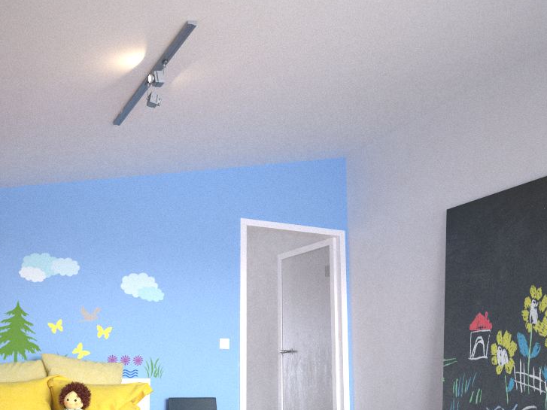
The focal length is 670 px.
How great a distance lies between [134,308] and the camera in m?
4.92

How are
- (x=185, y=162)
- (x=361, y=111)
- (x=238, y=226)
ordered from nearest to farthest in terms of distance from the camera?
(x=361, y=111), (x=185, y=162), (x=238, y=226)

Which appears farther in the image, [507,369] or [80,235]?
[80,235]

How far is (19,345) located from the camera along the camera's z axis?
4470mm

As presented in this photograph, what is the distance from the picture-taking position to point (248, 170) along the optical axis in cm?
568

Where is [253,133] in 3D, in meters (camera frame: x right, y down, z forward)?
(-0.14, -0.50, 4.74)

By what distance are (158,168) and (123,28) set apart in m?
2.38

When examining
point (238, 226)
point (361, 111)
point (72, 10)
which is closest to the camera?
point (72, 10)

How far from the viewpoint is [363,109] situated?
4.76 metres

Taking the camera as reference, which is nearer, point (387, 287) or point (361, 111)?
point (361, 111)

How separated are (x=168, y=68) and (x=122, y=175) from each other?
6.48 feet

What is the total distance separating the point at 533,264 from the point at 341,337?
207cm

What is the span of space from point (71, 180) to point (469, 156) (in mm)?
2879

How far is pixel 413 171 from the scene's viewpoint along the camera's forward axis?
5.33 metres

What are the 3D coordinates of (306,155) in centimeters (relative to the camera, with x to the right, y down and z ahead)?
(28, -42, 578)

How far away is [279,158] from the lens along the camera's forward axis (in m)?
5.67

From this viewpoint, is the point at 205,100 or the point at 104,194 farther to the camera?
the point at 104,194

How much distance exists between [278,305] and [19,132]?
3565 millimetres

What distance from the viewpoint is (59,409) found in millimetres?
3915

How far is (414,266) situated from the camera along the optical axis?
5160mm

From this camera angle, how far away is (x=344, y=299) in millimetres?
5819

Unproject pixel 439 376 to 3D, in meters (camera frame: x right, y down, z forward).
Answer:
(1.19, 1.23, 4.75)

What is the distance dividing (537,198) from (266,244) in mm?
3679
